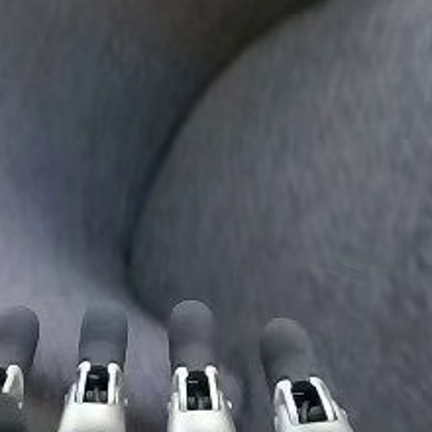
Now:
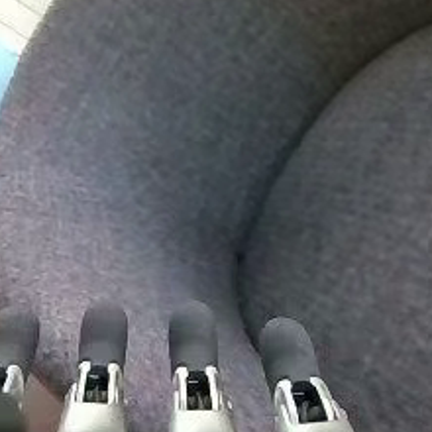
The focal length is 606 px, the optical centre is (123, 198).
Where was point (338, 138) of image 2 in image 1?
[203, 134]
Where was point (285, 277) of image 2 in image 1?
[173, 258]
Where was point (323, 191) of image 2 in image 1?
[196, 178]
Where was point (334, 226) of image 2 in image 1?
[211, 202]
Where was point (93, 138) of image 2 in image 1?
out of view
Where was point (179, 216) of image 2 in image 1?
[67, 222]
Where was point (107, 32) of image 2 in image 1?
out of view
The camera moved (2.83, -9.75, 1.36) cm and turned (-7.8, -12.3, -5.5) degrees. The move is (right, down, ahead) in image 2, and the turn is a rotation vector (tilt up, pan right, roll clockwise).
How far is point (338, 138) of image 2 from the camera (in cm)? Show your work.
Same point in image 1: (203, 134)
Lens distortion: small
With the camera's turn undone = (203, 134) rotated by (7.8, 12.3, 5.5) degrees = (356, 58)
Parallax in y = 58 - 138 = -80 px
Pixels from centre = 58 - 198 = -140 px
Depth = (focal length · move down - pixels from centre · move ahead) / parallax = (606 · (-9.75) - (-140) · 1.36) / (-80) = (-5908.5 - (-190.4)) / (-80) = -5718.1 / (-80) = 71.5 cm
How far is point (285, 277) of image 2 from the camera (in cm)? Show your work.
Same point in image 1: (173, 258)
Lens distortion: small
With the camera's turn undone = (173, 258) rotated by (7.8, 12.3, 5.5) degrees = (306, 187)
Parallax in y = 187 - 277 = -90 px
Pixels from centre = 187 - 198 = -11 px
Depth = (focal length · move down - pixels from centre · move ahead) / parallax = (606 · (-9.75) - (-11) · 1.36) / (-90) = (-5908.5 - (-14.96)) / (-90) = -5893.54 / (-90) = 65.5 cm
